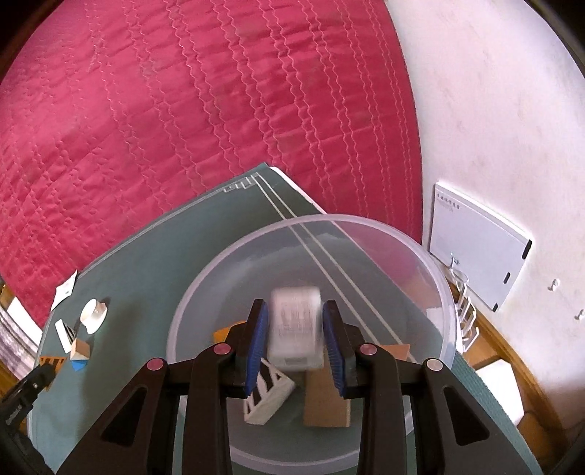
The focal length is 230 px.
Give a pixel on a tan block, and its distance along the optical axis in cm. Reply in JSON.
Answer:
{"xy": [325, 402], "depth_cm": 11.3}

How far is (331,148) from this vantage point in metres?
0.54

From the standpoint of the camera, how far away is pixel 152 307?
0.25 meters

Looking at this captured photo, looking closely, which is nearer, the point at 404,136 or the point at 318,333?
the point at 318,333

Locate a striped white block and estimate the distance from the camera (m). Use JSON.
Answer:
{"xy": [268, 394], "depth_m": 0.112}

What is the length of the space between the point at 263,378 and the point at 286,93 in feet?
1.77

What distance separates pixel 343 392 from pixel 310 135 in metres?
0.55

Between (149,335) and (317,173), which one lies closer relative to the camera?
(149,335)

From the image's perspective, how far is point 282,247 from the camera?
24.4 centimetres

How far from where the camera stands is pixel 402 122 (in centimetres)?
55.1

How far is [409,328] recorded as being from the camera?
0.15 meters

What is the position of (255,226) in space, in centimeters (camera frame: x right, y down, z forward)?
(-5.4, -2.9, 32.1)

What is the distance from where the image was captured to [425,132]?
57.5 cm

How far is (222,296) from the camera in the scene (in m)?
0.22

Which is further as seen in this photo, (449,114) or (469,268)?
(469,268)

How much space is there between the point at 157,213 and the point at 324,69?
21.55 inches

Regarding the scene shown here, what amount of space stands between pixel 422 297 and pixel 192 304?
0.20 m

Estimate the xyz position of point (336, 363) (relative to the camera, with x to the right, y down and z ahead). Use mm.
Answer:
(17, 45, 78)

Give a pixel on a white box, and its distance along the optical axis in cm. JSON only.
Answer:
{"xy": [475, 240], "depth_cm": 55.8}

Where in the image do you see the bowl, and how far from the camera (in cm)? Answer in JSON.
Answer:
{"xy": [365, 223], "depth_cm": 20.6}

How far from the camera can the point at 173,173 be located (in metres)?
0.46
